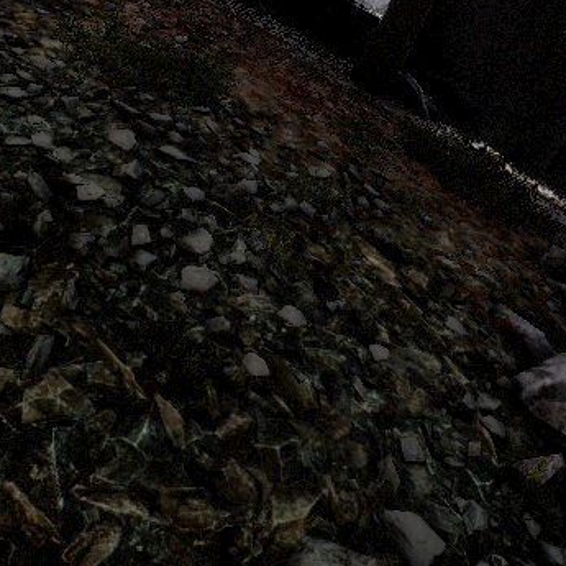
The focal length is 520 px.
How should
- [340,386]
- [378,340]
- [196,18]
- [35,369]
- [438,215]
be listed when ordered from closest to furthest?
[35,369]
[340,386]
[378,340]
[438,215]
[196,18]

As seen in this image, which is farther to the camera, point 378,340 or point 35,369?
point 378,340

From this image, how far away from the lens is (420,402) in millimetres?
2774

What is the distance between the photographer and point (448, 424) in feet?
9.05

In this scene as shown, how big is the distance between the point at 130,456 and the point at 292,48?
5.86 m

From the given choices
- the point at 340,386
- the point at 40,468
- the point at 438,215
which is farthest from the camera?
the point at 438,215

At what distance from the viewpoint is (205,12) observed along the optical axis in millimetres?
5791

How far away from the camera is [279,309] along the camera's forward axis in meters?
2.78

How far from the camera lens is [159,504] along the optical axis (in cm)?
184

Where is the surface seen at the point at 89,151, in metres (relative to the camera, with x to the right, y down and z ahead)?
(-1.14, -0.78, 2.92)

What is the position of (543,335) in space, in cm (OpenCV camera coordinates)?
(163, 29, 359)

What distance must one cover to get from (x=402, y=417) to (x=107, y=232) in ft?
5.51

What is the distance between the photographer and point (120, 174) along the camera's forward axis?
115 inches

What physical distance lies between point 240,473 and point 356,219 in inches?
86.9

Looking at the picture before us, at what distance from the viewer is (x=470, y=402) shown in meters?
2.91

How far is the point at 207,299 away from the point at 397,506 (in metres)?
1.17

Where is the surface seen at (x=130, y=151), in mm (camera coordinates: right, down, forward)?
(-966, -834, 3148)

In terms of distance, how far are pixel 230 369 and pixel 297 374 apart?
0.35 metres

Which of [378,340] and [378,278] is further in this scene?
[378,278]

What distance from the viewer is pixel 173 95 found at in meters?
3.86

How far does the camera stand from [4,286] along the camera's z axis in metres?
2.05

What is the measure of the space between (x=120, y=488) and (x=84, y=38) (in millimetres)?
3551

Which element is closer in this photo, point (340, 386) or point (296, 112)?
point (340, 386)
